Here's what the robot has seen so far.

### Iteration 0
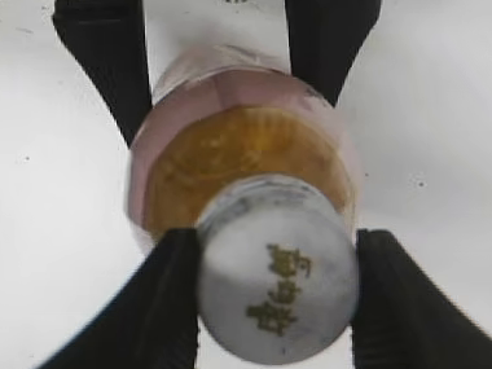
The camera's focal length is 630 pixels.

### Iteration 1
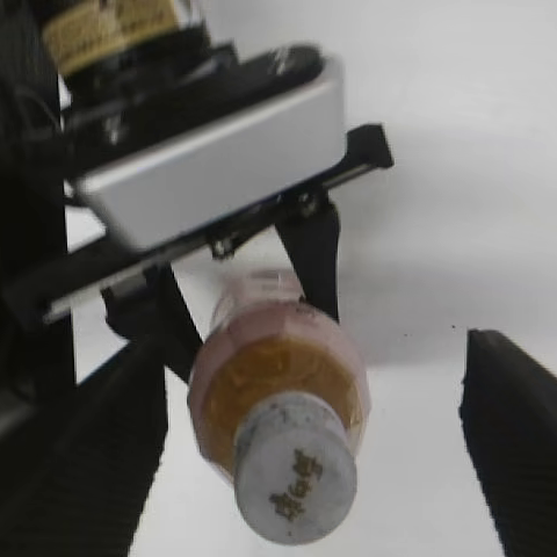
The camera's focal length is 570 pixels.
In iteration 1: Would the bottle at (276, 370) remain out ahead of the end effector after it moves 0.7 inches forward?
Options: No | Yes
Yes
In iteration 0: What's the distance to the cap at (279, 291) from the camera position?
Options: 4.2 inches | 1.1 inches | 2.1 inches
4.2 inches
